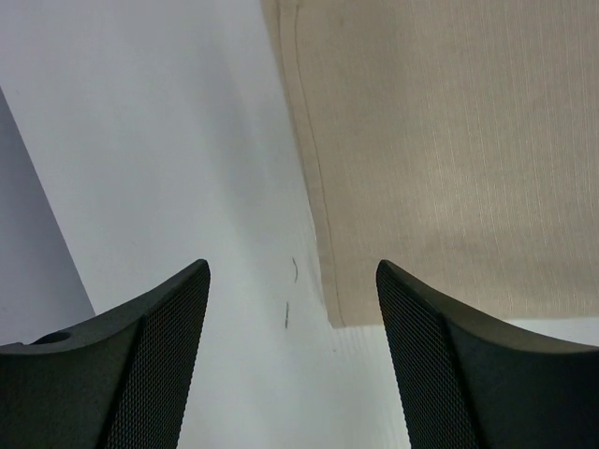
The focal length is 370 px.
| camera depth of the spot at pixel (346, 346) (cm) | 29 |
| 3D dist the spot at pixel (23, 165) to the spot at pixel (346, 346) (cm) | 33 |
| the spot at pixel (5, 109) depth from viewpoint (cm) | 32 |
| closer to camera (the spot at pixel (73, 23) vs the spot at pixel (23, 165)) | spot at pixel (73, 23) |
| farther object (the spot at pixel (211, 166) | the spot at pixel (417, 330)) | spot at pixel (211, 166) |
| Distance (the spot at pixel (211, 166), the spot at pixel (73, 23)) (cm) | 15 |
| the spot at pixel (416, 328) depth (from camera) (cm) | 11 |
